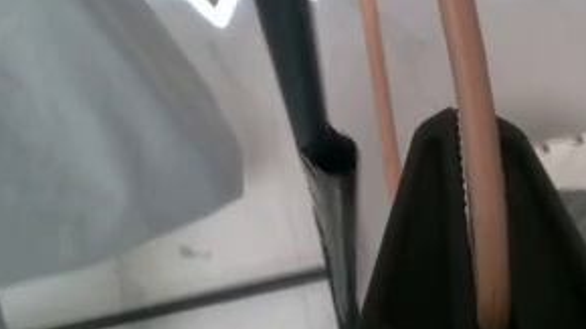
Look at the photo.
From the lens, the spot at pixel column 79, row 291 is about 109 cm away.
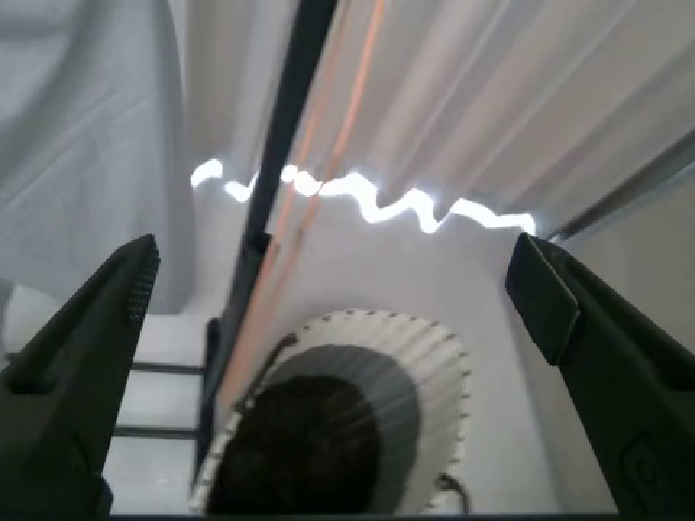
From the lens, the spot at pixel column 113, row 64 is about 40 cm away.
